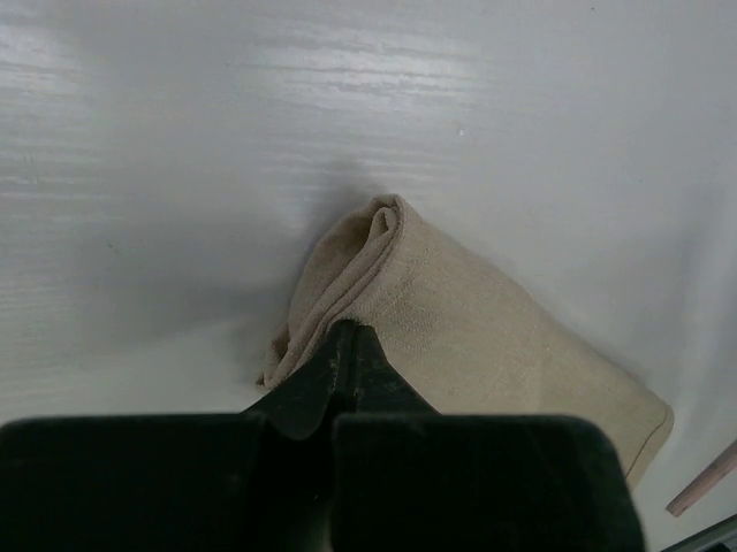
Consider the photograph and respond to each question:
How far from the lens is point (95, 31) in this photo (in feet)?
0.359

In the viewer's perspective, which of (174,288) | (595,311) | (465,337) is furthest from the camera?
(595,311)

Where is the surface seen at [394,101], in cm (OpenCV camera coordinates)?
(0.7, -5.9, 14.7)

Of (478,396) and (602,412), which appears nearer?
(478,396)

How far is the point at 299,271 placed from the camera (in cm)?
15.8

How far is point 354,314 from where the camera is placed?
0.146m

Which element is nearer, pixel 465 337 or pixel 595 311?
pixel 465 337

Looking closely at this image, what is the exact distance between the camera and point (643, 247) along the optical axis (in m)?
0.232

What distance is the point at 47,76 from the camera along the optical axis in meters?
0.109

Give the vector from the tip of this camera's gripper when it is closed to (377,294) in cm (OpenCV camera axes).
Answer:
(0.8, -1.2, -0.2)

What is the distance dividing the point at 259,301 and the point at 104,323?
1.88 inches

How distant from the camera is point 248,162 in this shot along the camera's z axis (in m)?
0.136

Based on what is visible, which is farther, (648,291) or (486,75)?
(648,291)

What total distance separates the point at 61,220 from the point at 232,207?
0.046 metres

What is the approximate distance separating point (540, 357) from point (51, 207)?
18.9 centimetres

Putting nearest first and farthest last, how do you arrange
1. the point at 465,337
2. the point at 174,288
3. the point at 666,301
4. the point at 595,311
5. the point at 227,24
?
the point at 227,24, the point at 174,288, the point at 465,337, the point at 595,311, the point at 666,301

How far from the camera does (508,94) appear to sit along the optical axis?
0.538 feet

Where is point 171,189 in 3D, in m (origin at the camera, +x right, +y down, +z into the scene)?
(-0.058, -0.027, 0.131)

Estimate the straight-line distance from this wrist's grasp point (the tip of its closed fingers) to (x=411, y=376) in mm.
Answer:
34

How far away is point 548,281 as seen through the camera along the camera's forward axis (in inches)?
8.38

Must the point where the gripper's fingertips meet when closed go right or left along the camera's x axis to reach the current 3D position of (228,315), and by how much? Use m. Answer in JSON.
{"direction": "left", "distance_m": 0.043}

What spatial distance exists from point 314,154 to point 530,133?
0.286 feet

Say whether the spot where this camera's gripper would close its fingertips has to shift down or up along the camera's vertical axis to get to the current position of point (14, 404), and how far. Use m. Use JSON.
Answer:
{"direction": "down", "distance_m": 0.021}

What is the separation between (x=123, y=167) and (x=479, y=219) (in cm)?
12.6

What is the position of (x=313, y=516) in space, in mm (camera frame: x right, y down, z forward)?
(-8, 33, 63)

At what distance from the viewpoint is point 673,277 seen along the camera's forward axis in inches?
10.03

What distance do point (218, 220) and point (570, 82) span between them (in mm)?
142
